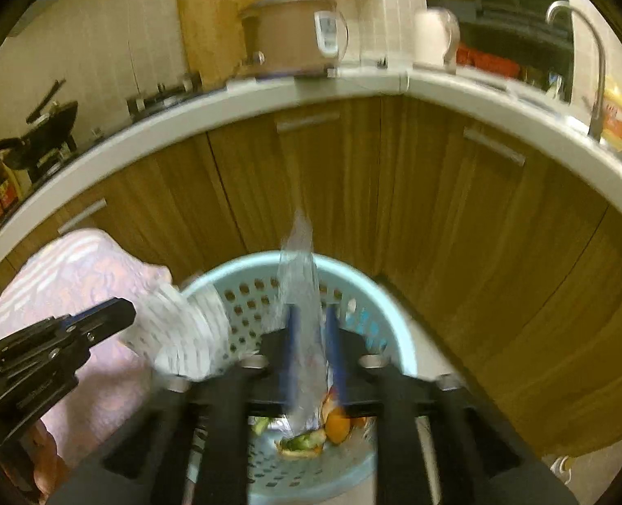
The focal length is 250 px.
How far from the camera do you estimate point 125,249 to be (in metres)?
0.435

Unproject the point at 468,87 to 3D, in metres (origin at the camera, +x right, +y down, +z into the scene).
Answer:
(0.299, -0.315, 0.331)

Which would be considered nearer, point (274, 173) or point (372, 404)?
point (372, 404)

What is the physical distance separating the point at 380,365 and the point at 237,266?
0.249 meters

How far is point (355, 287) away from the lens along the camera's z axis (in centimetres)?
26.4

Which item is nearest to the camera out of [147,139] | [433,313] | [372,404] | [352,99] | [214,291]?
[372,404]

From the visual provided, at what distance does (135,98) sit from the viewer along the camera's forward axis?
0.472 metres

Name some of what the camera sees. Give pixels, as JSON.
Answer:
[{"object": "bag", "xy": [182, 330]}]

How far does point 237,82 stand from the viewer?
46.5cm

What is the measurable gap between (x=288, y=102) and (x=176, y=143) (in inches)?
8.61

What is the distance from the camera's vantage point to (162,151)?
1.212 feet

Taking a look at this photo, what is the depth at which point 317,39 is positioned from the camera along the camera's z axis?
1.486 feet

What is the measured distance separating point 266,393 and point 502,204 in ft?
1.731

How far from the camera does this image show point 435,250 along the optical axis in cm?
64.8

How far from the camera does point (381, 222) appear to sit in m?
0.784

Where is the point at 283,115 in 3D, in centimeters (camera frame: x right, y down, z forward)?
(-5.3, -26.7, 43.5)

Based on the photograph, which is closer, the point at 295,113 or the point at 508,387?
the point at 295,113

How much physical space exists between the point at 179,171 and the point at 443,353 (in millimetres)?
974
